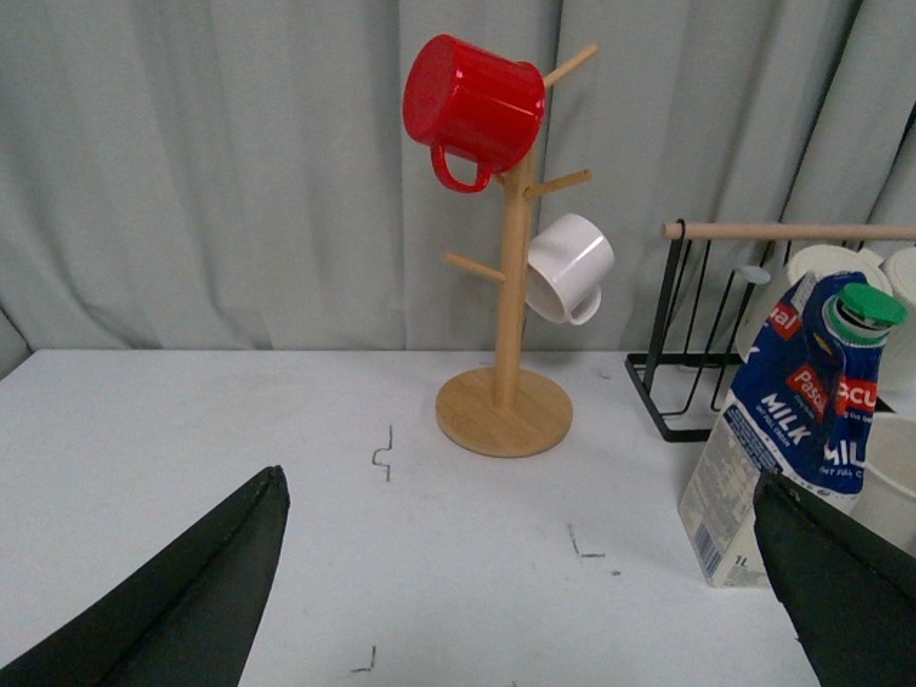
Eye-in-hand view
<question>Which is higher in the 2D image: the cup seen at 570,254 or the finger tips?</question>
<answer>In the 2D image, the cup seen at 570,254 appears higher than the finger tips.</answer>
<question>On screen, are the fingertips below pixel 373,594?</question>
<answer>No.</answer>
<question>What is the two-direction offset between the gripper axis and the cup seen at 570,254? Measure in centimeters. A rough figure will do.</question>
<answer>You'd move 8 centimeters right and 9 centimeters down.</answer>
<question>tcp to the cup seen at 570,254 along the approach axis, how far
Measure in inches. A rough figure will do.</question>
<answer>14 inches more.</answer>
